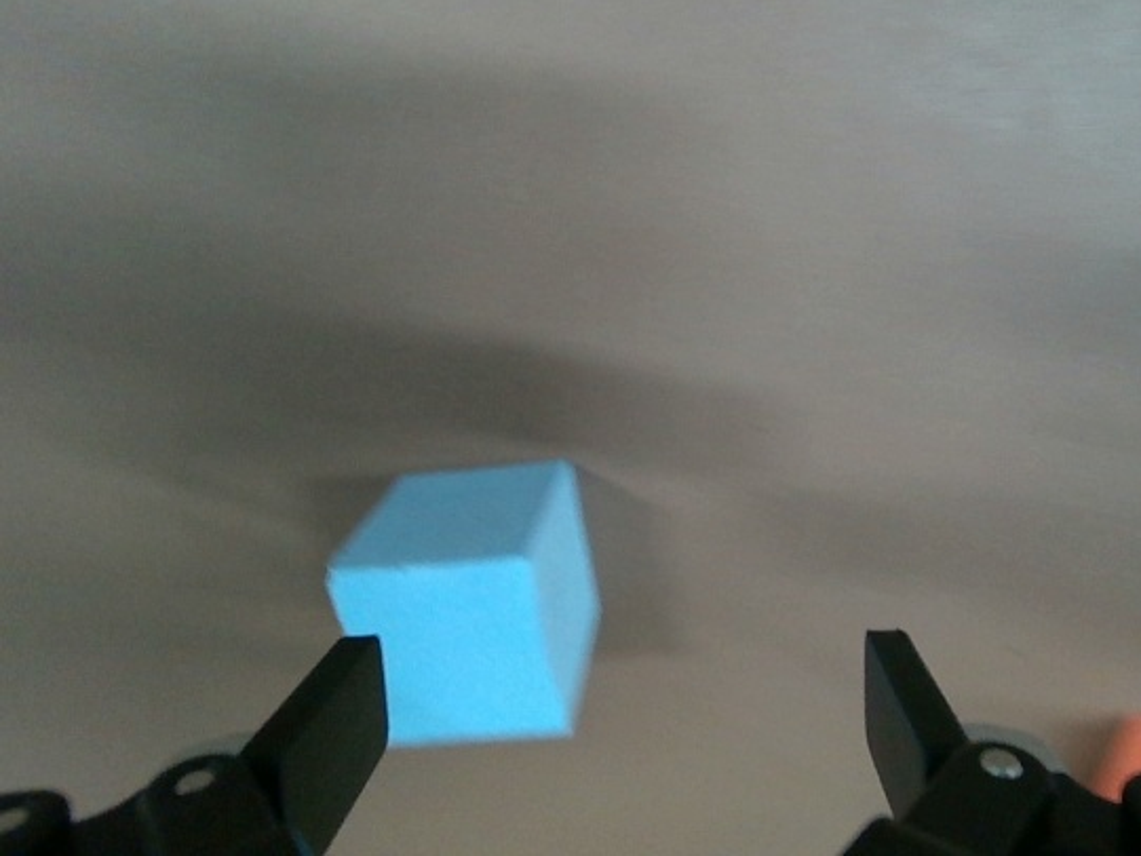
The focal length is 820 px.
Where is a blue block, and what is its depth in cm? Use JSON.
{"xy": [467, 570], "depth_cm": 21.3}
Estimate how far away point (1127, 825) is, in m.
0.097
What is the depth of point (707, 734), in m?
0.311
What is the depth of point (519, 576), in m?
0.214
